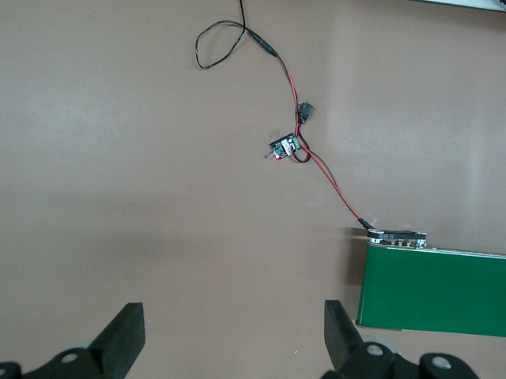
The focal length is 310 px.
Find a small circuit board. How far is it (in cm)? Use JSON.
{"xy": [283, 146], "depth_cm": 57.6}
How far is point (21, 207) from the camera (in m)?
0.581
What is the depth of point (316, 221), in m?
0.603
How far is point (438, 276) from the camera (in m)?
0.548
